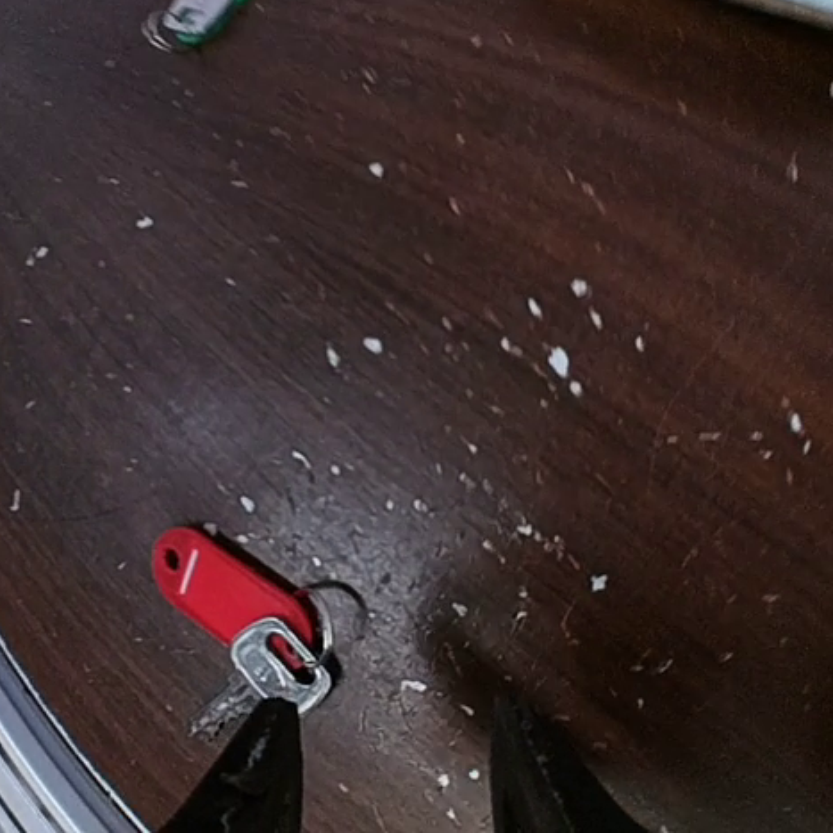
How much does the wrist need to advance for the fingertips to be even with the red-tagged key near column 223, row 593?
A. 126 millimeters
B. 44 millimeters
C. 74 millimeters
B
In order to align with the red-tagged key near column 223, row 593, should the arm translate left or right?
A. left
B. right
A
